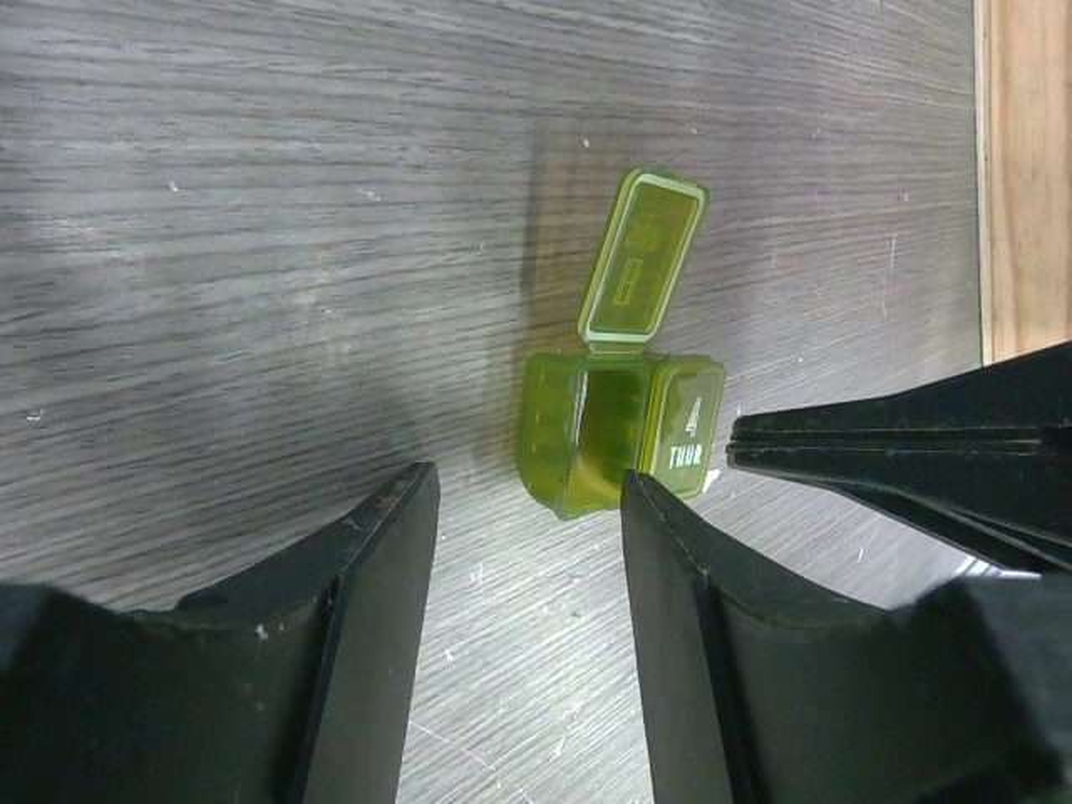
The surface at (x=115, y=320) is 0.0 cm above the tabletop.
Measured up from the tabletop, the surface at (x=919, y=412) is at 7.9 cm.
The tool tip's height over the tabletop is 2.0 cm.
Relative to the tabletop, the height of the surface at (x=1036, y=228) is 2.8 cm.
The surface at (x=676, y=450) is 2.4 cm above the tabletop.
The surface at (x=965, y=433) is 8.9 cm above the tabletop.
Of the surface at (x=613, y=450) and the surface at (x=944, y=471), the surface at (x=613, y=450) is lower.
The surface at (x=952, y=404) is 8.5 cm above the tabletop.
